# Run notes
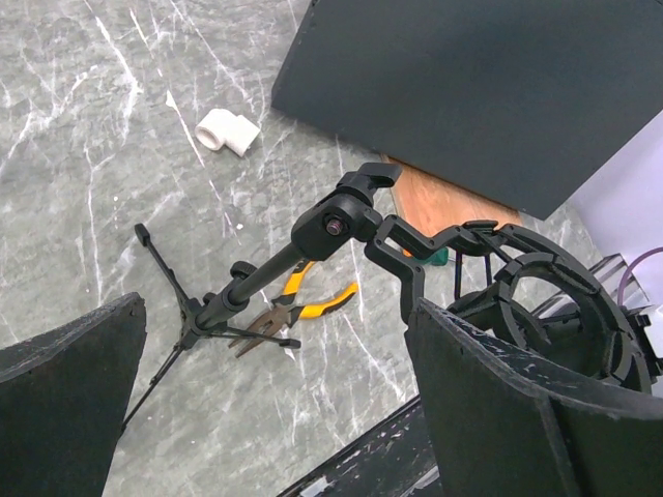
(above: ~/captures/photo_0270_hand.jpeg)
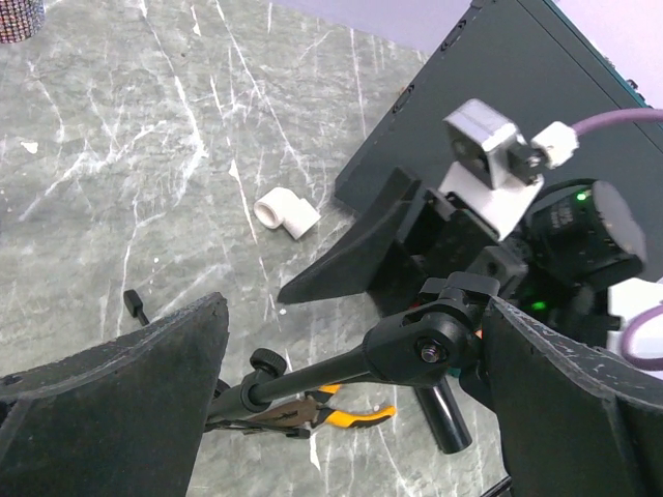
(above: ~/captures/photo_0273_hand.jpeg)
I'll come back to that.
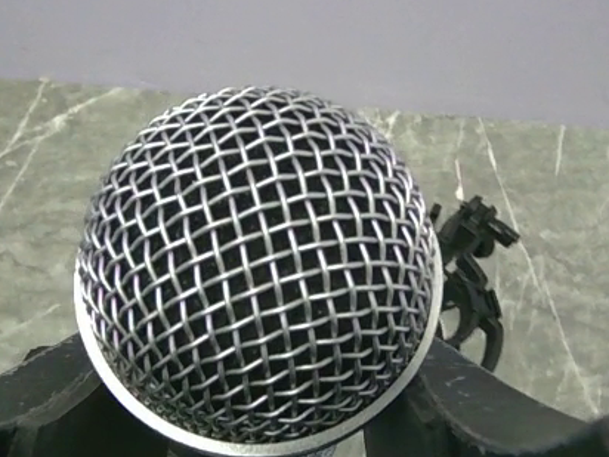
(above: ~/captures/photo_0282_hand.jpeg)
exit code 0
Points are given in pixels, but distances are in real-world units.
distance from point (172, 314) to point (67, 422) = 2 centimetres
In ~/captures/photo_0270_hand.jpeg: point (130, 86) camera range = 47 centimetres
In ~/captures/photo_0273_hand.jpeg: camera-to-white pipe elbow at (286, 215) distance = 48 centimetres
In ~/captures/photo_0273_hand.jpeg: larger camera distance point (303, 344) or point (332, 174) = Point (332, 174)
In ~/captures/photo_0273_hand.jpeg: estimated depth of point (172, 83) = 50 centimetres
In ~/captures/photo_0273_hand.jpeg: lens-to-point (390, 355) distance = 17 centimetres
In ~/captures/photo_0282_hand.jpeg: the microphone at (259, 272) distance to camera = 8 centimetres
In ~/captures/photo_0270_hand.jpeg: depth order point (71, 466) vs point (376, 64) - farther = Point (376, 64)
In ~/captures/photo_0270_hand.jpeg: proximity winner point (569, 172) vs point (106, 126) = Point (106, 126)
